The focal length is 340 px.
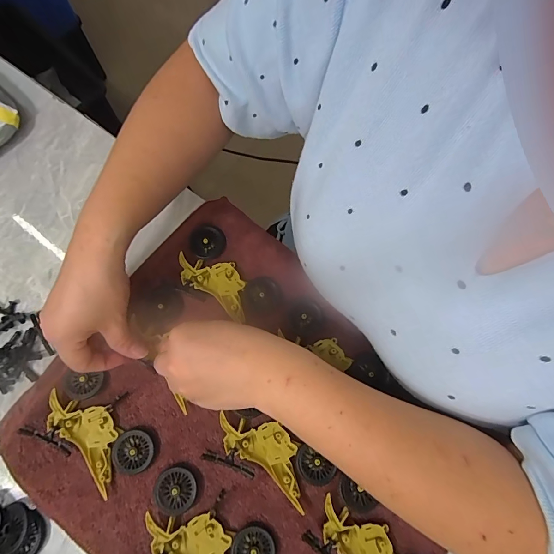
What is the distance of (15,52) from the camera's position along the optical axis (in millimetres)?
1002

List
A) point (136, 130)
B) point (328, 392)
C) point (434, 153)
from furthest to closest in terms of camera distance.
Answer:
1. point (136, 130)
2. point (328, 392)
3. point (434, 153)

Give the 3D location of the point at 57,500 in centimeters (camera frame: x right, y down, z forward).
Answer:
(-20.0, 20.3, 30.9)

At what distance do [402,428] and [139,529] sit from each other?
0.25 metres

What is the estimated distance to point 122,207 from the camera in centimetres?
27.4

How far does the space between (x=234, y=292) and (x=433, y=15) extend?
26.5 centimetres

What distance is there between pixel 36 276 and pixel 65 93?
3.471 ft

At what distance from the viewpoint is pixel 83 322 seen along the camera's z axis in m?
0.28

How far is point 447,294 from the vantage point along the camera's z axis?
216mm

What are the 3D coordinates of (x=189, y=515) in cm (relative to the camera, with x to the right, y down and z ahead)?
(-7.7, 21.1, 30.2)

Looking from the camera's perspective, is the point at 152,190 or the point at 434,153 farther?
the point at 152,190

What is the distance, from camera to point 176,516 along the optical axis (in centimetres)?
29.8

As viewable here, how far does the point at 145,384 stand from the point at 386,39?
340 millimetres

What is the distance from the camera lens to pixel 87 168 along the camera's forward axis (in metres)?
0.41

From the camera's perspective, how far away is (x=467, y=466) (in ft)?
0.71

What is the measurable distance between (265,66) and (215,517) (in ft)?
1.25

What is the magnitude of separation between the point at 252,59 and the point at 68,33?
50.65 inches

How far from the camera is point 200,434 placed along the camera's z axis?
1.051 feet

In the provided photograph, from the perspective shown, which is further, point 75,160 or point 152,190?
point 75,160

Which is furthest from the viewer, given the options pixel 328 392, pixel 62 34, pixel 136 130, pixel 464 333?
pixel 62 34

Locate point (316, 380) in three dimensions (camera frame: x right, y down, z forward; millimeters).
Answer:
(28, 74, 244)

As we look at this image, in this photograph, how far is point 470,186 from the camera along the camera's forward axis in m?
0.19
